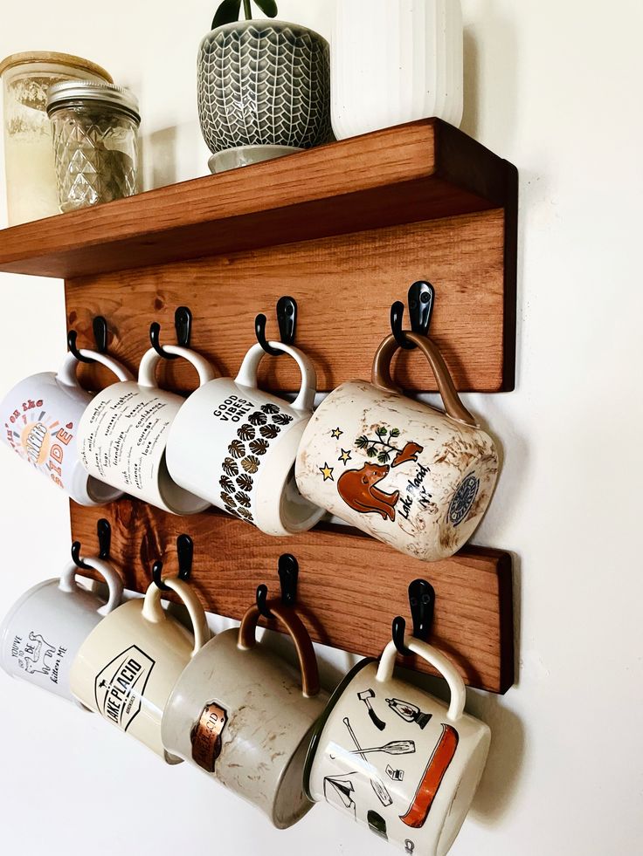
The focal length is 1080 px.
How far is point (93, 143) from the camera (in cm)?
74.2
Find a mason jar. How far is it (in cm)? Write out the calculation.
Location: (93, 143)
Edges: (89, 84), (96, 204)
Size in the image = sqrt((96 - 89)**2 + (204 - 84)**2) = 120 px
True size ~ 8.3 cm
Depth = focal length * true size / size in the image = 1080 * 8.3 / 120 = 74.7 cm
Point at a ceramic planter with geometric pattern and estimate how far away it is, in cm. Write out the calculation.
Location: (263, 92)
Edges: (226, 168), (293, 23)
Size in the image = sqrt((293 - 226)**2 + (168 - 23)**2) = 160 px
True size ~ 9.4 cm
Depth = focal length * true size / size in the image = 1080 * 9.4 / 160 = 63.5 cm
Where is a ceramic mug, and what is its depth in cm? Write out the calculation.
Location: (399, 460)
Edges: (328, 397), (474, 528)
Size in the image = sqrt((474 - 328)**2 + (528 - 397)**2) = 196 px
True size ~ 11.0 cm
Depth = focal length * true size / size in the image = 1080 * 11.0 / 196 = 60.6 cm
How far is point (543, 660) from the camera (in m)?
0.65
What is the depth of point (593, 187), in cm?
60.5
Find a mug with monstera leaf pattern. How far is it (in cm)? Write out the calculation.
Location: (245, 447)
Edges: (247, 352), (261, 530)
Size in the image = sqrt((261 - 247)**2 + (530 - 352)**2) = 179 px
True size ~ 11.1 cm
Depth = focal length * true size / size in the image = 1080 * 11.1 / 179 = 67.0 cm
